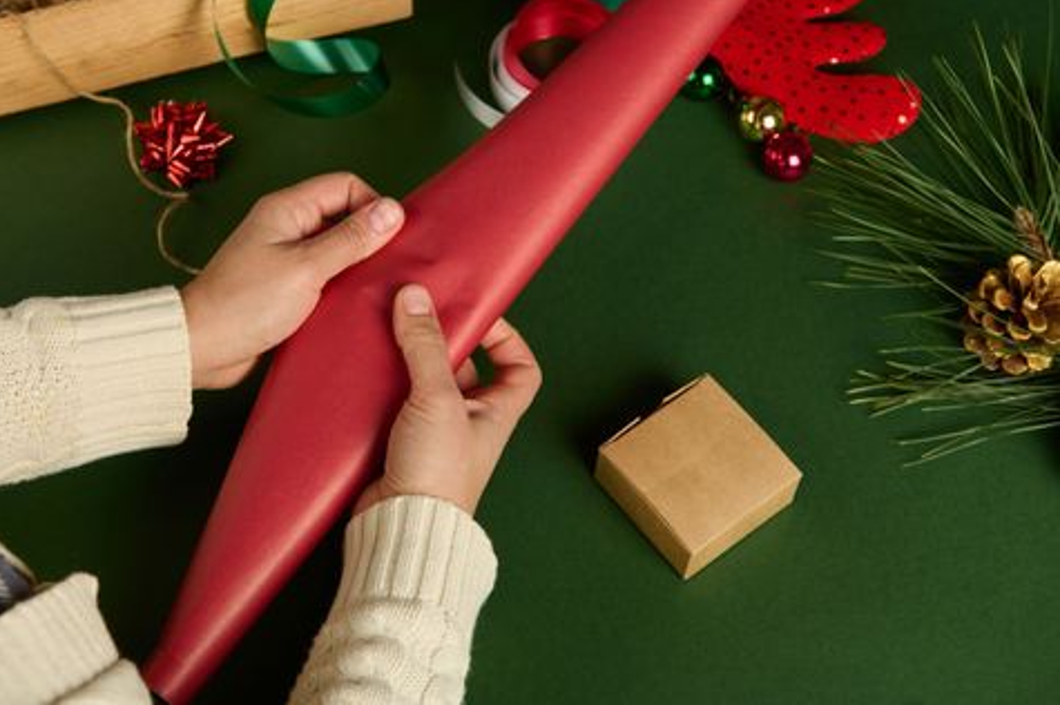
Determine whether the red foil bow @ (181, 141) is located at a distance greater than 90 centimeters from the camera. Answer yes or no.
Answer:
yes
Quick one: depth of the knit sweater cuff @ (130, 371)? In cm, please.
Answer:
103.7 centimeters
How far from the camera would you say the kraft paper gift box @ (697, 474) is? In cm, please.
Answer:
105.8 centimeters
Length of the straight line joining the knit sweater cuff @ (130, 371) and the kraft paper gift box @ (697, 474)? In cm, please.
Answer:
33.5 centimeters
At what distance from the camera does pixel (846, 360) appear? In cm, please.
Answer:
114.1 centimeters
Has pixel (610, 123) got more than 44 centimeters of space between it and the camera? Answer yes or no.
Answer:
yes
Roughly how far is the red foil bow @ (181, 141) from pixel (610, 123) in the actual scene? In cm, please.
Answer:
29.2 centimeters
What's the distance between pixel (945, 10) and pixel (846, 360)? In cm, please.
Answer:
32.0 centimeters
